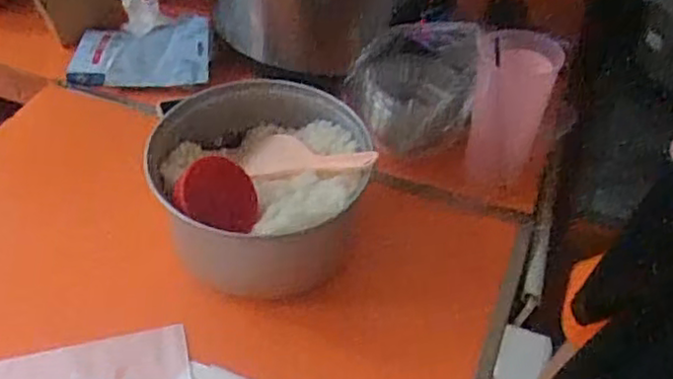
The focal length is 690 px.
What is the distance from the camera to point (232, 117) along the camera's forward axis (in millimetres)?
803

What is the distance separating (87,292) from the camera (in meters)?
1.100

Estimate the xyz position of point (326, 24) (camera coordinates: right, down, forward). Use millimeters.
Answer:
(-15, -235, 979)

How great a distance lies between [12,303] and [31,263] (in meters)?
0.068

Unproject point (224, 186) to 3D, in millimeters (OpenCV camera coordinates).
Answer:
(-120, -4, 741)

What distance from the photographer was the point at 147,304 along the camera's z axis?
3.786 ft

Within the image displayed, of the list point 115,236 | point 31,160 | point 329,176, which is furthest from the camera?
point 115,236

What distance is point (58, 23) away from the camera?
43.75 inches

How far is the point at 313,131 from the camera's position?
0.820 m

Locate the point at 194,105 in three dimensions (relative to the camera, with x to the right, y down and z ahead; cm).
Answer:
(-16.0, -9.5, 77.7)

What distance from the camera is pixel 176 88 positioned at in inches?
39.84

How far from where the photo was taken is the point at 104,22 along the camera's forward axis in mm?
1088

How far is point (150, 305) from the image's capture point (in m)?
1.156

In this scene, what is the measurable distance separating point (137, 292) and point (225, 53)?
420mm

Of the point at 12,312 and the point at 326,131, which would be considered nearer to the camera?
the point at 326,131

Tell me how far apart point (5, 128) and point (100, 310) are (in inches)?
13.26

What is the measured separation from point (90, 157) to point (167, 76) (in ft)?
0.537

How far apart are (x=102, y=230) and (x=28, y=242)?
10.6 cm

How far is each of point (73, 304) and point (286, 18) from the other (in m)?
0.564

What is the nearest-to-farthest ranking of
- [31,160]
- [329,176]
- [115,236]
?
[329,176] → [31,160] → [115,236]

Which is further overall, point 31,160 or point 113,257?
point 113,257

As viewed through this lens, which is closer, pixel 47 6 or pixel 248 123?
pixel 248 123

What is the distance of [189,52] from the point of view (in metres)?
1.051
